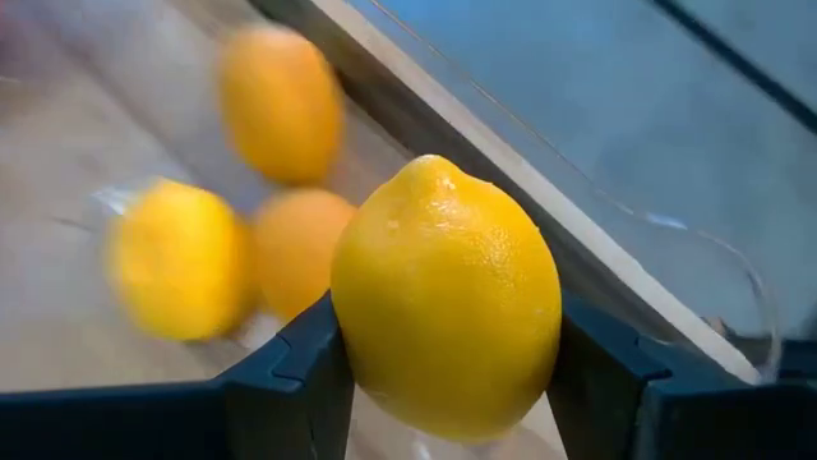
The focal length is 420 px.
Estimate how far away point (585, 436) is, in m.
0.081
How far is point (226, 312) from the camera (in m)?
0.177
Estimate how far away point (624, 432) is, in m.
0.068
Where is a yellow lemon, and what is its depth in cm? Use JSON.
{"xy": [447, 294], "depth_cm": 7.7}
